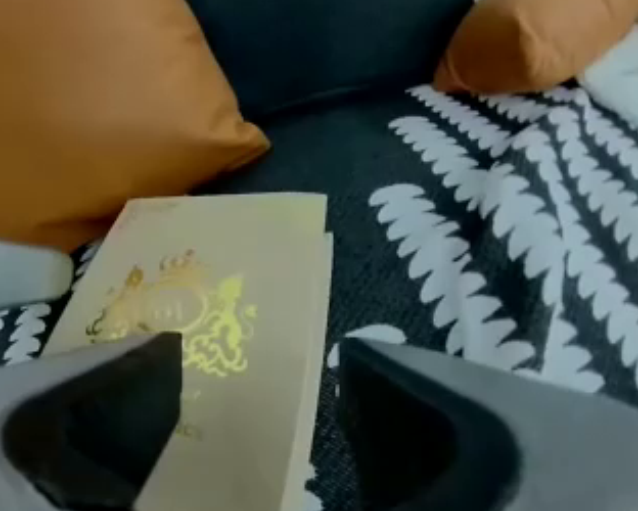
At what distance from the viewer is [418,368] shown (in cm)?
9.0

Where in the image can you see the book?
(217,270)

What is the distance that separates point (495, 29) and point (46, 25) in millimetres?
371

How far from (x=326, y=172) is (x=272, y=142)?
8.6cm

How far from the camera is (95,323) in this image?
138 mm

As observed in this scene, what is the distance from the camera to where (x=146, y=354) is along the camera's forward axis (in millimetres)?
87

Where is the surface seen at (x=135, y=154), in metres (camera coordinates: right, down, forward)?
(-0.138, -0.073, 0.198)

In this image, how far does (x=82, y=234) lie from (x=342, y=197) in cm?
21.6

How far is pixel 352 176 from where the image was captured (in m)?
0.252

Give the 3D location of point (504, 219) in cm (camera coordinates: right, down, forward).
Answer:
(11.4, -1.8, 18.2)

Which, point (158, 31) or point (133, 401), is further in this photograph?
point (158, 31)

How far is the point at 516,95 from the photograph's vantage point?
0.303m

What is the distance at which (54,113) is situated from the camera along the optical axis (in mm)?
150

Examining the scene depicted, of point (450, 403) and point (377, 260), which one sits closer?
point (450, 403)

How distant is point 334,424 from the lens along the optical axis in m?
0.149

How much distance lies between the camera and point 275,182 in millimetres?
260

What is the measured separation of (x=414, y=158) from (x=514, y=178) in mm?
90

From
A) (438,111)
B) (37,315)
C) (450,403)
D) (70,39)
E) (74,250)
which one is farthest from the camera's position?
(438,111)
